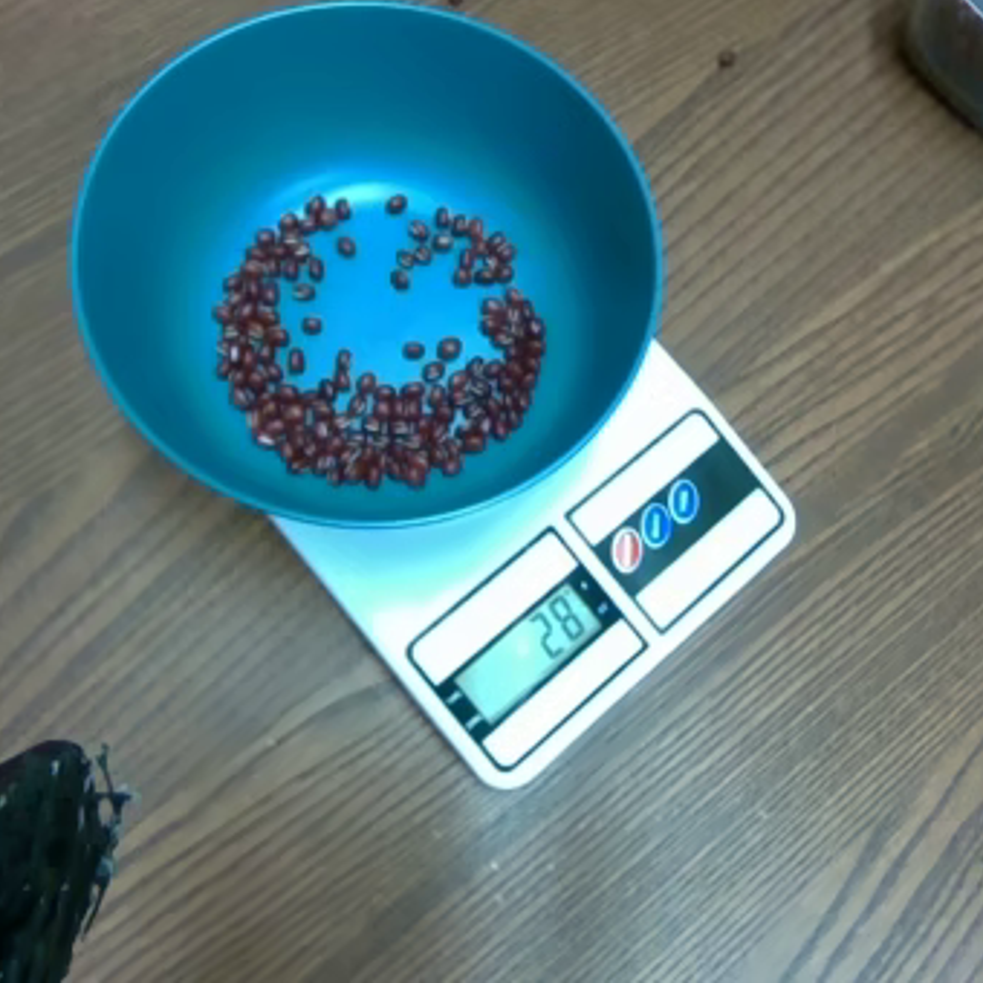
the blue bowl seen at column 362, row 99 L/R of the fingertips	Left.
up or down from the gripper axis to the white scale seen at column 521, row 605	Down.
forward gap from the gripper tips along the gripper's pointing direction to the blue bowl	26.6 cm.
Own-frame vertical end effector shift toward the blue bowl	Up.
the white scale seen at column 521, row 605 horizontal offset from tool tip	Left by 1.4 cm.
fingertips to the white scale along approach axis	20.2 cm.
